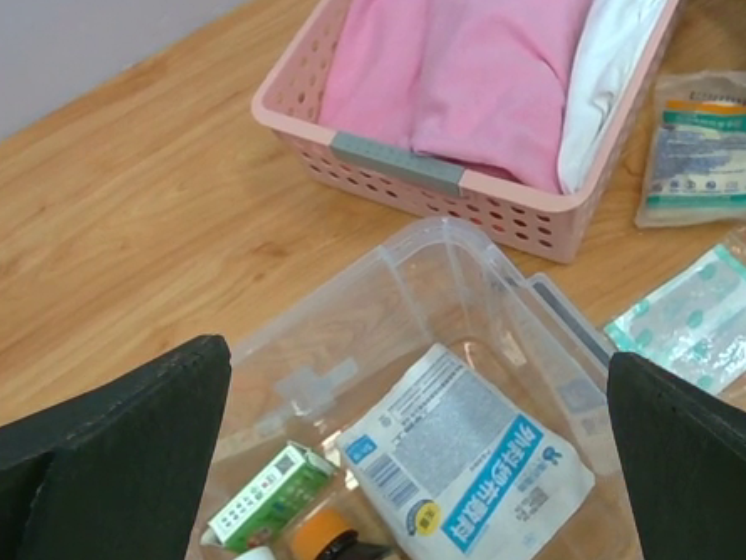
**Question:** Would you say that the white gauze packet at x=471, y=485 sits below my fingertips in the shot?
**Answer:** Yes.

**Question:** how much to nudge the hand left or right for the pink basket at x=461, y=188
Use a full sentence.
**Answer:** Seen from the wrist camera, the pink basket at x=461, y=188 is offset from the fingertips by 0.020 m right.

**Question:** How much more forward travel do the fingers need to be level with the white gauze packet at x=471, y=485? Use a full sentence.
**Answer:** The forward distance from the fingertips along the tool axis to the white gauze packet at x=471, y=485 is 0.051 m.

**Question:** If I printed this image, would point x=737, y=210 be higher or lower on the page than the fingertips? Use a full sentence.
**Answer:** Point x=737, y=210 is higher in the image.

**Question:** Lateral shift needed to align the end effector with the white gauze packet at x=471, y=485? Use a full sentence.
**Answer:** Measured sideways from the fingers, the position of the white gauze packet at x=471, y=485 is 0.027 m right.

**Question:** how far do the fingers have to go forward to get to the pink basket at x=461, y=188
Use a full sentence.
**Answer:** Depth-wise, along the approach, the pink basket at x=461, y=188 lies in front of the fingers by 0.174 m.

